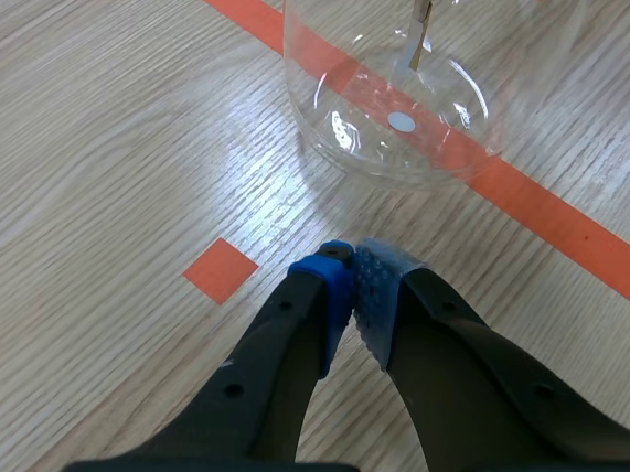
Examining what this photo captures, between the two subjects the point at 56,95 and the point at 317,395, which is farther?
the point at 56,95

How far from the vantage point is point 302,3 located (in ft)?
0.71

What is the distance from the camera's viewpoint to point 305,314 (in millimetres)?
88

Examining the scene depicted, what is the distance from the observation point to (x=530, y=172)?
17.2cm

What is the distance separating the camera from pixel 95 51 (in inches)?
8.21

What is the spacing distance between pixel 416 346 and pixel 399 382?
0.02 m

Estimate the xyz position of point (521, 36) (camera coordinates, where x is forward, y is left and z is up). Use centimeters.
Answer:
(20.3, -9.8, 9.4)

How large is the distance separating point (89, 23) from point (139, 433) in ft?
0.64

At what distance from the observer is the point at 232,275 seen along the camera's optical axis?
6.23 inches

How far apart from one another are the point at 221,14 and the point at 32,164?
11.3cm

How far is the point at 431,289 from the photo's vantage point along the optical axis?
9.5cm

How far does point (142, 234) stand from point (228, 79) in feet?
0.27

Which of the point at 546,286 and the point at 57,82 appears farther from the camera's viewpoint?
the point at 57,82

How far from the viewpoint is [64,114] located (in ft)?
0.63

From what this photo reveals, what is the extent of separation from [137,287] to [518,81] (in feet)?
0.60

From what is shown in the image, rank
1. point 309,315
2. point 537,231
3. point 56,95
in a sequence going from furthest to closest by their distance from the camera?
point 56,95, point 537,231, point 309,315

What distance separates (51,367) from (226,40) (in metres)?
0.16

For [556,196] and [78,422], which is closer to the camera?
[78,422]

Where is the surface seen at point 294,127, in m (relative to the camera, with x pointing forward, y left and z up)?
(0.186, 0.009, 0.046)

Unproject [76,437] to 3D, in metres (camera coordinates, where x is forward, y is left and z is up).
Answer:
(0.137, 0.076, -0.064)

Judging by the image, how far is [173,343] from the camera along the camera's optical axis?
0.15 metres

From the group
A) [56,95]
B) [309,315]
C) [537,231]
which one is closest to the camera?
[309,315]

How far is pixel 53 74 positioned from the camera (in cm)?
20.3
